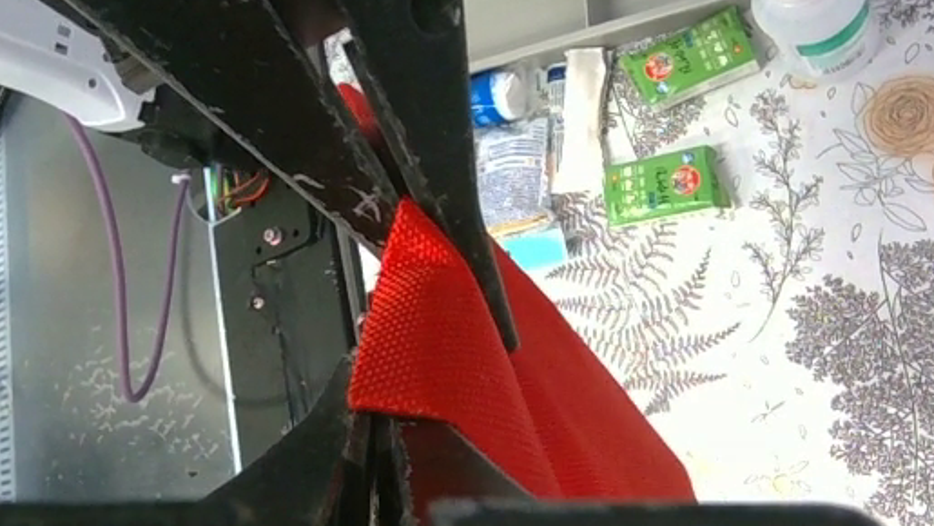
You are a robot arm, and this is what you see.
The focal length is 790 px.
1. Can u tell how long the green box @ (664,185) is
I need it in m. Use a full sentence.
The longest side of the green box @ (664,185) is approximately 0.059 meters.
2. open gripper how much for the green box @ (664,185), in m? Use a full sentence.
To fit around the green box @ (664,185), the fingers should spread 0.032 meters.
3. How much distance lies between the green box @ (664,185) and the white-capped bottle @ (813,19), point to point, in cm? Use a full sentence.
The direct distance between the green box @ (664,185) and the white-capped bottle @ (813,19) works out to 11.1 centimeters.
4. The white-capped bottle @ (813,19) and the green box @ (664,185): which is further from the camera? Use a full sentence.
Of the white-capped bottle @ (813,19) and the green box @ (664,185), the one with the larger depth is the green box.
